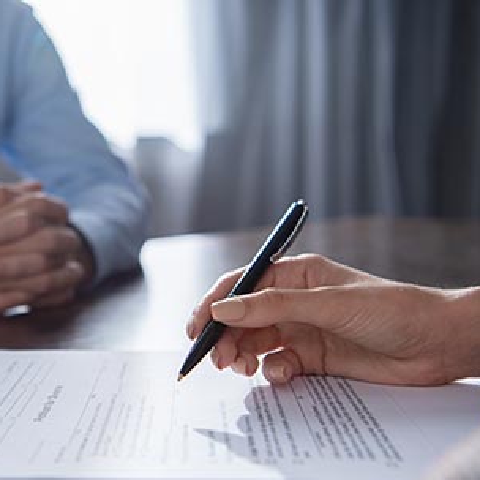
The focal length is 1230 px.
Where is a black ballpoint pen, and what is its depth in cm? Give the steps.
Pixel: (251, 278)
Edge pixels: (179, 378), (305, 202)
Span in pixels = √((305 − 179)² + (378 − 202)²) = 216 px
Actual span ≈ 11.3 cm
Distance = focal length × actual span ÷ span in pixels = 1230 × 11.3 ÷ 216 = 64.3 cm
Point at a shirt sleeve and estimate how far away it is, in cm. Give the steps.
Pixel: (73, 155)
Edge pixels: (19, 29), (130, 266)
Span in pixels = √((130 − 19)² + (266 − 29)²) = 262 px
Actual span ≈ 24.8 cm
Distance = focal length × actual span ÷ span in pixels = 1230 × 24.8 ÷ 262 = 116.4 cm
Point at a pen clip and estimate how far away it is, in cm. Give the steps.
Pixel: (291, 236)
Edge pixels: (273, 262), (308, 207)
Span in pixels = √((308 − 273)² + (262 − 207)²) = 65 px
Actual span ≈ 3.4 cm
Distance = focal length × actual span ÷ span in pixels = 1230 × 3.4 ÷ 65 = 64.3 cm
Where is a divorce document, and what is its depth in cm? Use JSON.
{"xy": [133, 430], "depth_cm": 54.3}
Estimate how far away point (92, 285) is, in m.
0.954
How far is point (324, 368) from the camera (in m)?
0.622
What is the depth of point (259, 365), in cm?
63.0
